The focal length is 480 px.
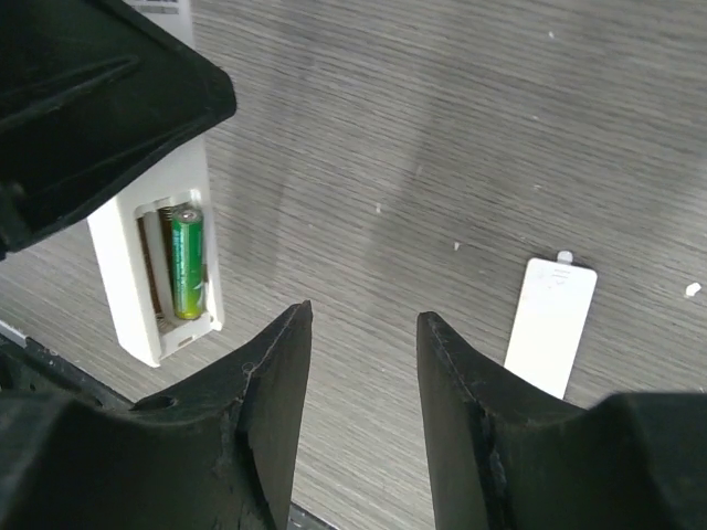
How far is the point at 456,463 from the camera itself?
0.08 metres

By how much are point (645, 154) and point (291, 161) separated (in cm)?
13.3

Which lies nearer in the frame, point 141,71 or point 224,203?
point 141,71

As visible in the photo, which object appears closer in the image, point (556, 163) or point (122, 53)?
point (122, 53)

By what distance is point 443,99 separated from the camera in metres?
0.17

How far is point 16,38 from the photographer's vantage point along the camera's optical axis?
0.10 metres

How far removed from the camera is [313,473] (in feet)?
0.82

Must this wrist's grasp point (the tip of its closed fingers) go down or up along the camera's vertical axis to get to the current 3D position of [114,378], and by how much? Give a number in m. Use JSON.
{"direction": "down", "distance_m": 0.052}

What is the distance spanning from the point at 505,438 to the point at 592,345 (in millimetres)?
141

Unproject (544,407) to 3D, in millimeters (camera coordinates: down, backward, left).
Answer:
(22, -73, -30)

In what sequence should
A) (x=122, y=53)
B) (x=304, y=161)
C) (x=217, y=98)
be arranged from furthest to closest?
(x=304, y=161) > (x=217, y=98) > (x=122, y=53)

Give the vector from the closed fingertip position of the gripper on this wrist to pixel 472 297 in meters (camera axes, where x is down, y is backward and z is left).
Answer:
(-0.004, -0.038, -0.044)

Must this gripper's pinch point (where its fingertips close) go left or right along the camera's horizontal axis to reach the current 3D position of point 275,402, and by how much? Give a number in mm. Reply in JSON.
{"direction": "left", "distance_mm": 18}

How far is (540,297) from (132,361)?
0.23m

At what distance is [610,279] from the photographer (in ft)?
0.54

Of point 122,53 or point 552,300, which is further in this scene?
point 552,300

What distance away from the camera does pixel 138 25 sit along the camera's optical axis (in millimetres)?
121

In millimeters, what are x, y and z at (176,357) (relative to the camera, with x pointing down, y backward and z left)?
(51, -269, 98)

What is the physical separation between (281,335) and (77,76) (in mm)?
76

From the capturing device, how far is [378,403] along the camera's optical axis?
22.0cm

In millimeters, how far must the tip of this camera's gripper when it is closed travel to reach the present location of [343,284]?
62

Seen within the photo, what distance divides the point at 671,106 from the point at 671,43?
0.02 meters

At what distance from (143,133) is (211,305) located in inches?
2.85

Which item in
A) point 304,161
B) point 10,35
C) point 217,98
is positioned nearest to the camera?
point 10,35

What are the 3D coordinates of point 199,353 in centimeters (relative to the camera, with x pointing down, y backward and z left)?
(4.8, -26.0, 8.3)

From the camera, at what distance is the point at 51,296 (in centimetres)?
30.2

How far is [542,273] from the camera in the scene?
6.72 inches
